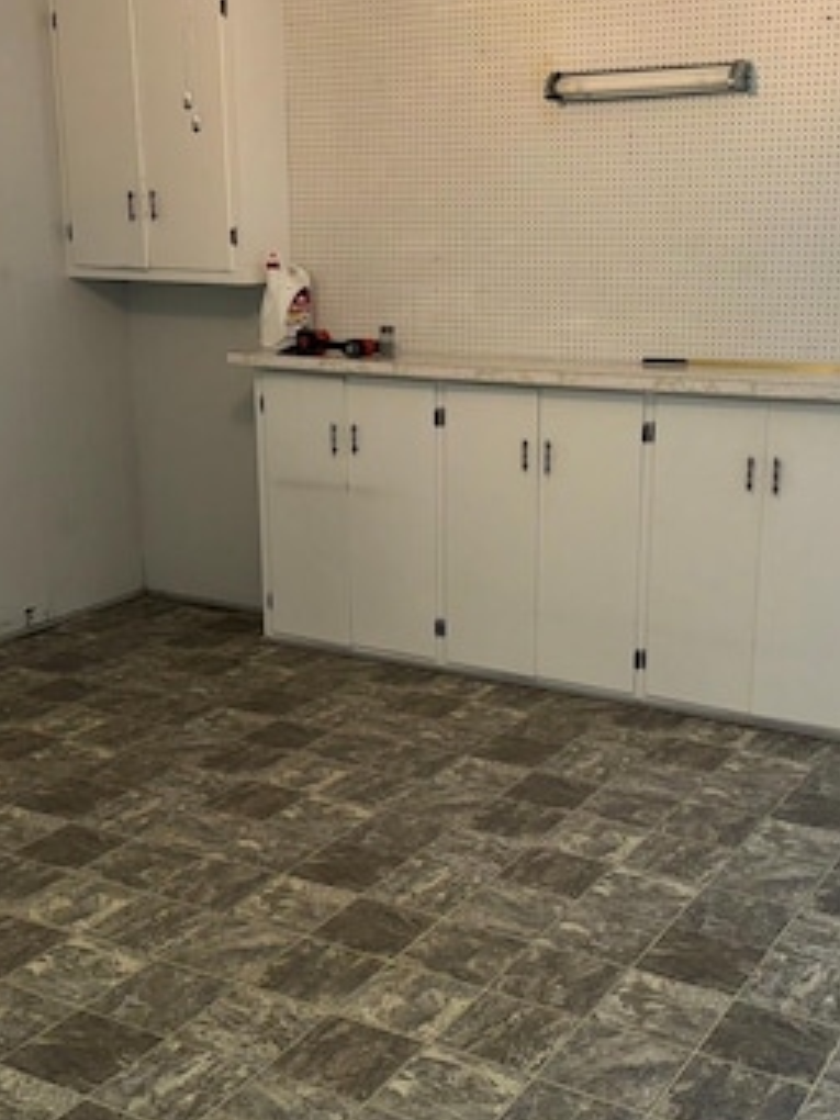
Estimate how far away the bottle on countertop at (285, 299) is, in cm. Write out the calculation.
Endpoints: (277, 258), (277, 351)
Actual size ≈ 33.2 cm
Size in the image = 351 − 258 = 93 px
Focal length ≈ 1400 px
Depth = focal length × actual size ÷ size in the image = 1400 × 33.2 ÷ 93 = 499.8 cm
